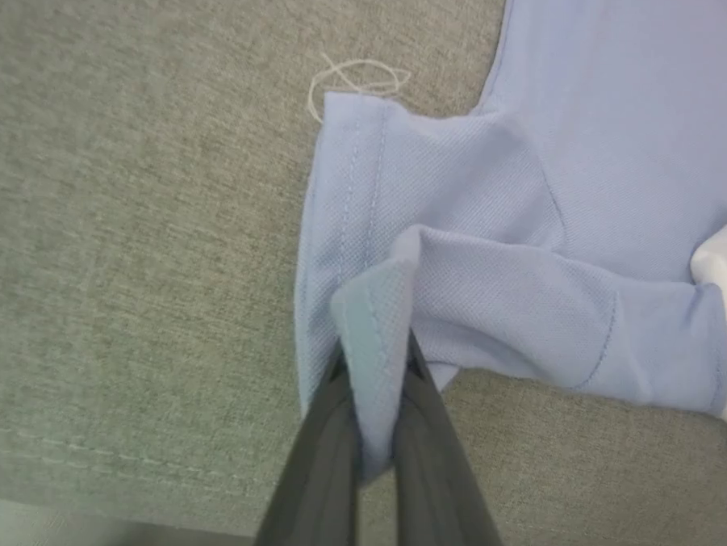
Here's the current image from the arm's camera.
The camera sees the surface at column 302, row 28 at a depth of 12.4 cm.
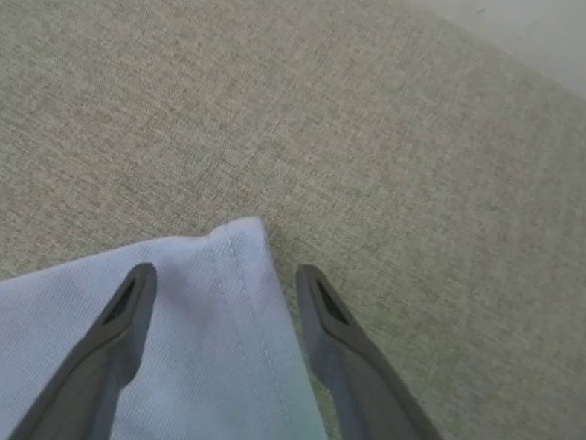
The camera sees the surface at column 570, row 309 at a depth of 15.7 cm.
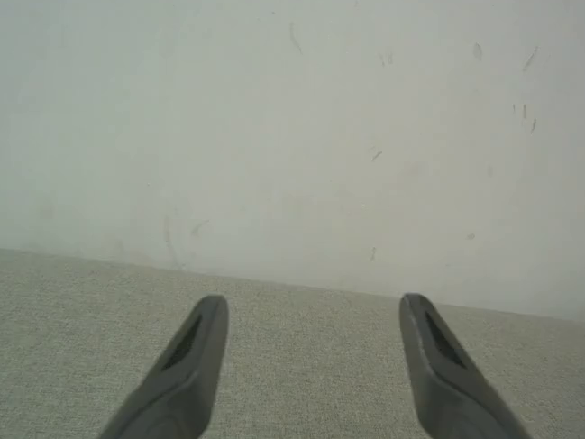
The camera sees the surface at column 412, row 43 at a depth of 48.7 cm.
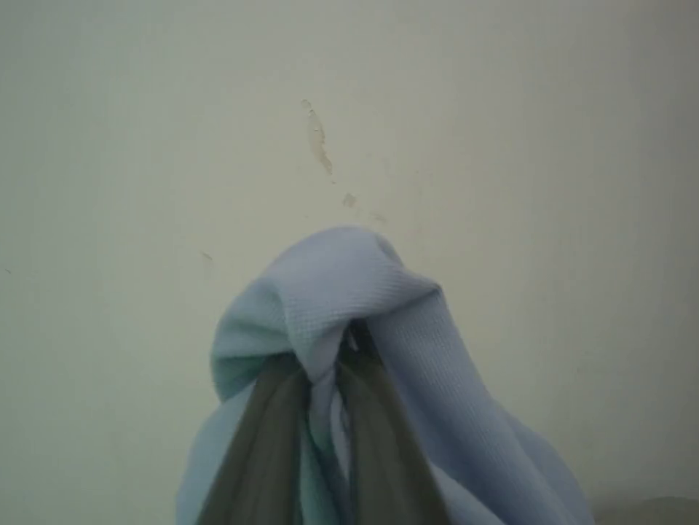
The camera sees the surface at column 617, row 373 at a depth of 57.2 cm.
